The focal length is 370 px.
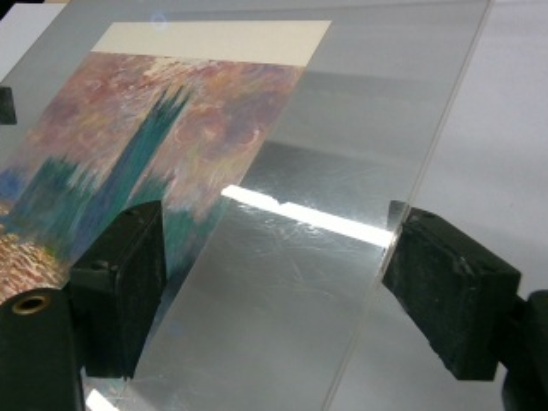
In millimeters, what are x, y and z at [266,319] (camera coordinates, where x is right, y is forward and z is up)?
(-3, 140, -43)

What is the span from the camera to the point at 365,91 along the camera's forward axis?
184 millimetres

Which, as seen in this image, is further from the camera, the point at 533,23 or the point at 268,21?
the point at 268,21

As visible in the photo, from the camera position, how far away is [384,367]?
13.1 centimetres

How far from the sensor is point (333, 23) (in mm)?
216

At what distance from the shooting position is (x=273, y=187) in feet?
0.573

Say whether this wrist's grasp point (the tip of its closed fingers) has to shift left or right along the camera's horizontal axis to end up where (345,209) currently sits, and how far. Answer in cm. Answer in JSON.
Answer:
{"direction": "right", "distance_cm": 2.9}

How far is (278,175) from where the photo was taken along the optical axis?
0.580 feet

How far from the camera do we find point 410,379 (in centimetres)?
12.7

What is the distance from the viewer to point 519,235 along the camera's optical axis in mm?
135

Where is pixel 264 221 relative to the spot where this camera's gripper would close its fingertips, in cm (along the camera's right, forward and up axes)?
(-0.4, 5.5, -0.1)

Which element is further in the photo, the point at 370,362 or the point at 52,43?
the point at 52,43

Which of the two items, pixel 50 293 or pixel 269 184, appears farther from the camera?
pixel 269 184

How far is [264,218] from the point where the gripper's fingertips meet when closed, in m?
0.056

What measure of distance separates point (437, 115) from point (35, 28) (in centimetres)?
43.8

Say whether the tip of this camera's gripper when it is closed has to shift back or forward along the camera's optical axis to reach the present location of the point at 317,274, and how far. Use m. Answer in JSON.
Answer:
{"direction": "forward", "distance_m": 0.029}

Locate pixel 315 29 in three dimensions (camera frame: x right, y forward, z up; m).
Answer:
(0.024, 0.218, 0.102)

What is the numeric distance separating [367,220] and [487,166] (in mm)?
50

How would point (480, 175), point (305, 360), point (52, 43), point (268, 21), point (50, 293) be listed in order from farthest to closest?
point (52, 43)
point (268, 21)
point (480, 175)
point (305, 360)
point (50, 293)

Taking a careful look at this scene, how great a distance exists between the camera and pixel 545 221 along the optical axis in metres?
0.134

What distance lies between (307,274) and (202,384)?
0.182 ft

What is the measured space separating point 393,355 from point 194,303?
8.0 cm

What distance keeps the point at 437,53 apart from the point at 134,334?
0.586 feet

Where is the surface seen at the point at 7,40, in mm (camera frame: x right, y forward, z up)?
(-312, 410, 194)

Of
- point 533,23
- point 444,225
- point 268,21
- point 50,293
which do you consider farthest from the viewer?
point 268,21

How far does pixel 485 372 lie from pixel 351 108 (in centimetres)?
13.4

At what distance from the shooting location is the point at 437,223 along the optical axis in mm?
90
